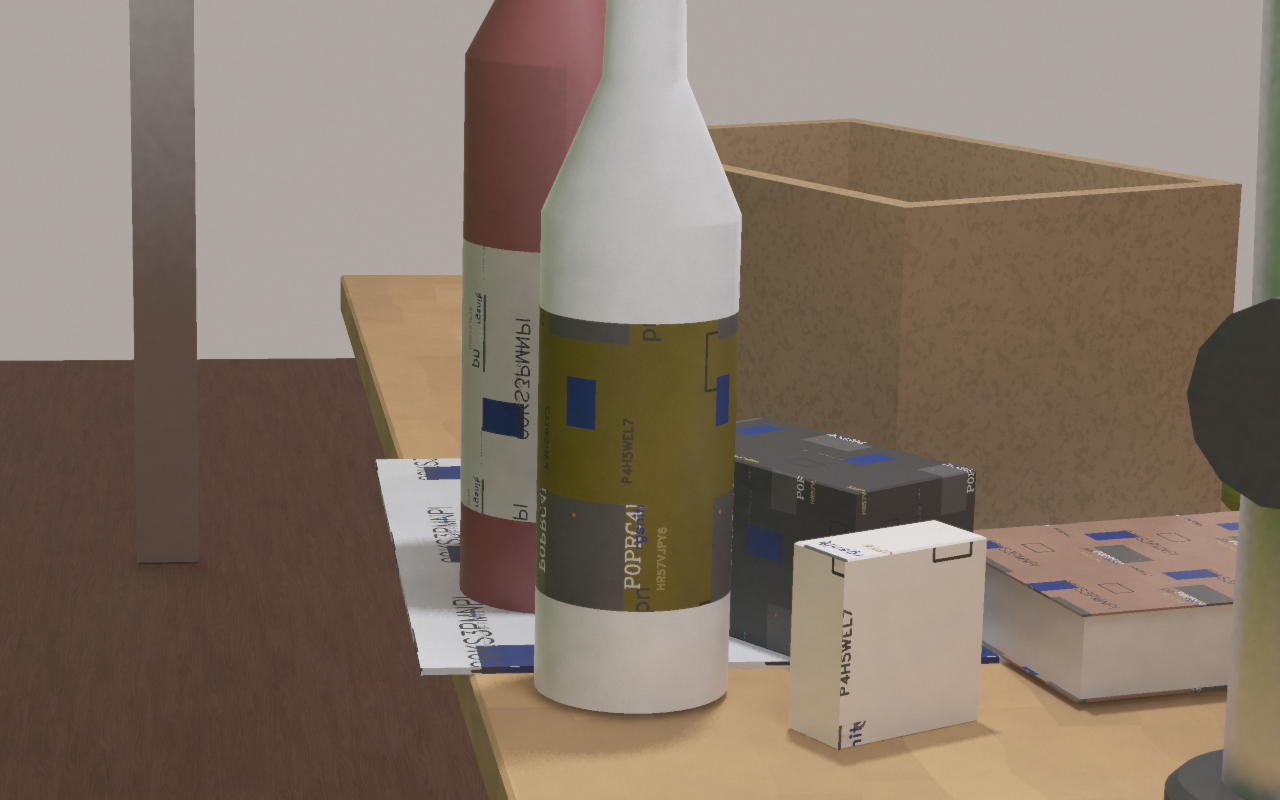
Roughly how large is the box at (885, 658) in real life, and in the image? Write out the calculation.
True span: about 8.0 cm
Opposite edges: (883, 740), (890, 527)
Span in the image = sqrt((890 - 883)^2 + (740 - 527)^2) = 213 px
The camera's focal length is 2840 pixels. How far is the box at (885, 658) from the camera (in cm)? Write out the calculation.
Distance = focal length * true span / span in the image = 2840 * 8.0 / 213 = 106.7 cm
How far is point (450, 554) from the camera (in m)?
1.30
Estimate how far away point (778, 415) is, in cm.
132.0
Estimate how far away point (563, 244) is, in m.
1.05
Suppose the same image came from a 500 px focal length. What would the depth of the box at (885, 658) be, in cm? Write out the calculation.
Distance = focal length * true span / span in the image = 500 * 8.0 / 213 = 18.8 cm
